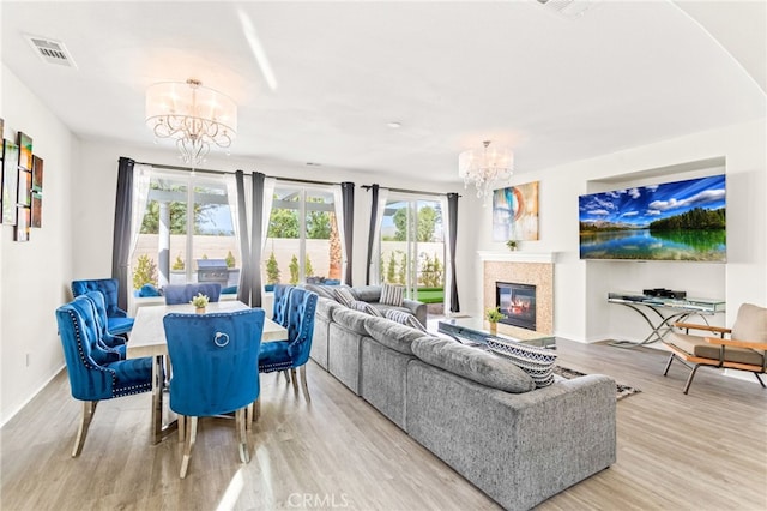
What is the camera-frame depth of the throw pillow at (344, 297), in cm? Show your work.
Edge pixels: (333, 290), (355, 303)
Actual span across the line of sight ≈ 37.1 cm
Span in pixels = √((355 − 333)² + (303 − 290)²) = 26 px
Focal length ≈ 380 px
Depth = focal length × actual span ÷ span in pixels = 380 × 37.1 ÷ 26 = 542.2 cm
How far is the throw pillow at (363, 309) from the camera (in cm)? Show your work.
Edge pixels: (349, 305), (382, 316)
Actual span across the line of sight ≈ 40.5 cm
Span in pixels = √((382 − 349)² + (316 − 305)²) = 35 px
Depth = focal length × actual span ÷ span in pixels = 380 × 40.5 ÷ 35 = 439.7 cm
